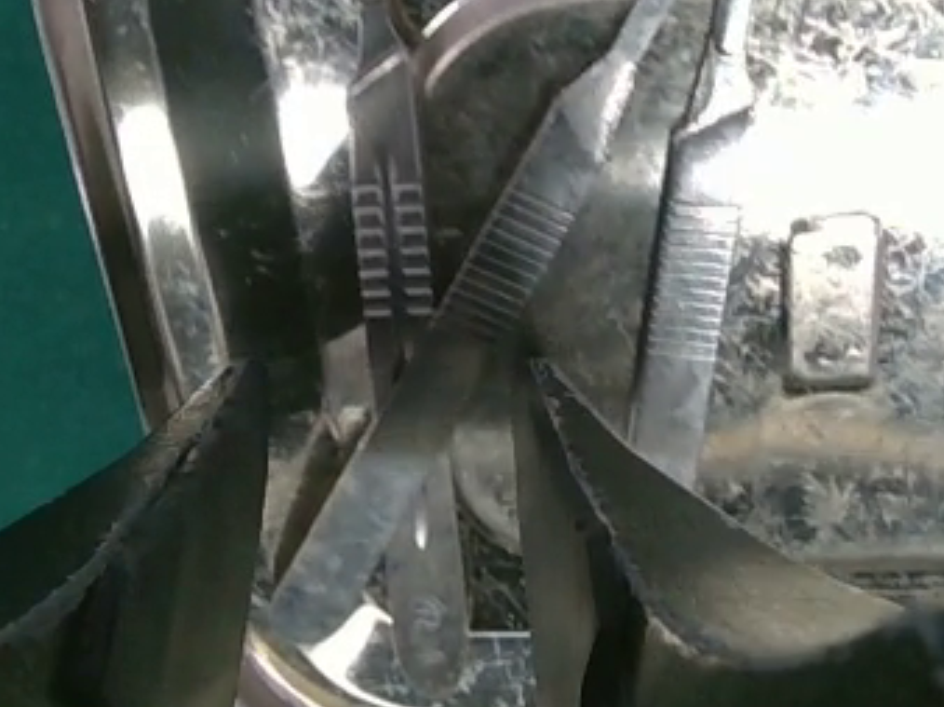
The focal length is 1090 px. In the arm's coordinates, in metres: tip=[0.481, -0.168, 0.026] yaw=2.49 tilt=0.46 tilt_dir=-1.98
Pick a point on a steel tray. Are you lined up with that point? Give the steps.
Steel tray: pixel (923, 442)
Spot straight below the gripper: (398, 359)
Offset right in the picture ≈ 0.073 m
Offset up in the picture ≈ -0.008 m
Picture right, in the arm's axes = (cos(yaw), sin(yaw)) = (cos(2.49), sin(2.49)) = (-0.795, 0.606)
Picture up, in the arm's axes = (-sin(yaw), cos(yaw)) = (-0.606, -0.795)
Move = offset right × picture right + offset up × picture up = 0.073 × (-0.795, 0.606) + (-0.008) × (-0.606, -0.795) = (-0.053, 0.051) m
Target = tip + move = (0.481, -0.168) + (-0.053, 0.051) = (0.428, -0.117) m
Length of the move = √((-0.053)² + 0.051²) = 0.074 m
Lined up (within 0.02 m)? 0.074 ≥ 0.02, so no
